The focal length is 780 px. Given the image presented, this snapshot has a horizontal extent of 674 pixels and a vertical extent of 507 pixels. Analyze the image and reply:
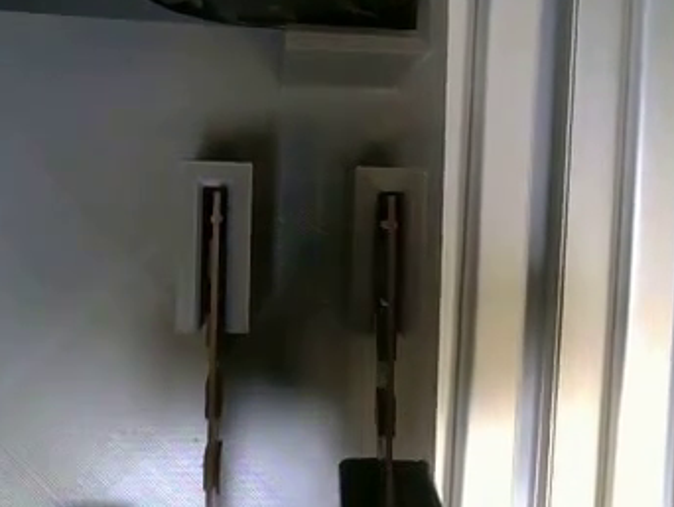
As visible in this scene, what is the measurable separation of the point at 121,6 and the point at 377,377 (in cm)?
10.0

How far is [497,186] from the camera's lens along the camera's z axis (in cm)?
19.0

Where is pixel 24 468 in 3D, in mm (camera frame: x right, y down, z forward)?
(-72, 50, 180)

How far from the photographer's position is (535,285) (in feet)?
0.631

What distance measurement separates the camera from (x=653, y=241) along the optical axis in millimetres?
195

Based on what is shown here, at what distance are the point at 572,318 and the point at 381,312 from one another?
0.050 metres

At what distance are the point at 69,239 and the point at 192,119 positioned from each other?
1.54 inches

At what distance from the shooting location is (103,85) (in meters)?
0.176

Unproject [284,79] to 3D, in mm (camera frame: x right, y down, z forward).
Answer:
(-12, -40, 180)

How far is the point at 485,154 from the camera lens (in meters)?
0.189

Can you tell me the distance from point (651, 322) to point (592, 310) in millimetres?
16

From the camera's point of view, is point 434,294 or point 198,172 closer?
point 198,172

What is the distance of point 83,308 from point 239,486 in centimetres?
5.5

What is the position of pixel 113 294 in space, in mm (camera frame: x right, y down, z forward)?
(-51, 9, 179)

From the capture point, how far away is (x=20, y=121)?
17.5 cm

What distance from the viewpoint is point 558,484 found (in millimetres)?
196

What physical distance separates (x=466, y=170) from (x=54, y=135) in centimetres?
9.7

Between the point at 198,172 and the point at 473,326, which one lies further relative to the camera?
the point at 473,326

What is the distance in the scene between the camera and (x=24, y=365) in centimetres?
17.8

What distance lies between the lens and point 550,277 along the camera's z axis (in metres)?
0.192
